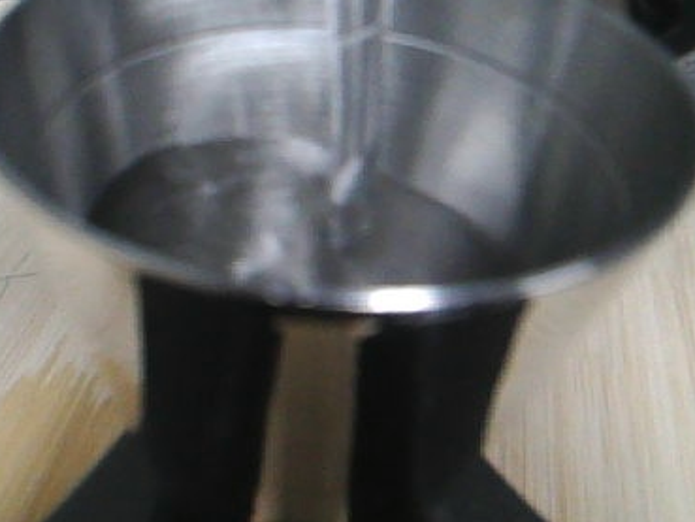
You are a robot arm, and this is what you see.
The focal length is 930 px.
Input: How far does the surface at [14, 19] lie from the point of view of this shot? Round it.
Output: Approximately 0.08 m.
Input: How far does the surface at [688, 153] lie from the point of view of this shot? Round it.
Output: Approximately 0.08 m.
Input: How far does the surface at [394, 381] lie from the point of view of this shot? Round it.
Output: Approximately 0.06 m.
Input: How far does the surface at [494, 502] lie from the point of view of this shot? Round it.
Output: Approximately 0.08 m.
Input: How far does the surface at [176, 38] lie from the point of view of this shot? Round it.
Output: Approximately 0.09 m.
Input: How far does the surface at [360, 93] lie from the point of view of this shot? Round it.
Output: Approximately 0.10 m.
